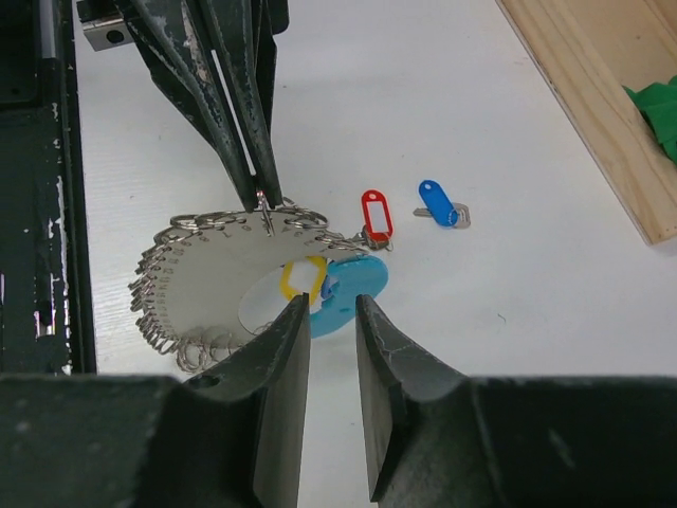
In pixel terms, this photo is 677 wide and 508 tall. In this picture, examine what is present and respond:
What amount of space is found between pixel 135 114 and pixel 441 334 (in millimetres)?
310

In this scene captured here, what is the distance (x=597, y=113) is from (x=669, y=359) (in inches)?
9.45

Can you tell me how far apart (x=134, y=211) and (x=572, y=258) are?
37.8 centimetres

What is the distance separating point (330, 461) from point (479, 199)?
255 millimetres

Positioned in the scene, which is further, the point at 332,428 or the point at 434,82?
the point at 434,82

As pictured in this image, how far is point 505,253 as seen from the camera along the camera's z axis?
364mm

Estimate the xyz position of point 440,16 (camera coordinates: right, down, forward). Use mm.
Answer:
(114, -267, 457)

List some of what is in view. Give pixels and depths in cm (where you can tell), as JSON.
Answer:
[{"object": "blue key", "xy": [434, 202], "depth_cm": 36.5}, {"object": "keyring", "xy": [212, 274]}, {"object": "yellow tag", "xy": [303, 276], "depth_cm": 19.3}, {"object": "blue disc", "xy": [355, 291]}, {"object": "red key", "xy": [376, 214], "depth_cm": 35.2}]

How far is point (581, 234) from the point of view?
38.8 cm

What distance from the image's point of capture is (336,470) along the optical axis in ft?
0.91

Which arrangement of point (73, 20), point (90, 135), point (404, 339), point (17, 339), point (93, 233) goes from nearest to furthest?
point (404, 339)
point (17, 339)
point (93, 233)
point (90, 135)
point (73, 20)

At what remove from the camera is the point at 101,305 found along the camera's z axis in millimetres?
287

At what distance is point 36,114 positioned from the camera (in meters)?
0.33

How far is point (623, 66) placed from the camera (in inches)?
18.99

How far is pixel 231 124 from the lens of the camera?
125 millimetres

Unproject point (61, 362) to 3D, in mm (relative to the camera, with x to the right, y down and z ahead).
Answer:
(-182, 70, 269)

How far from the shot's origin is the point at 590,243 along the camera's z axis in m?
0.39

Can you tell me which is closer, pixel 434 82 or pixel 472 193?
pixel 472 193
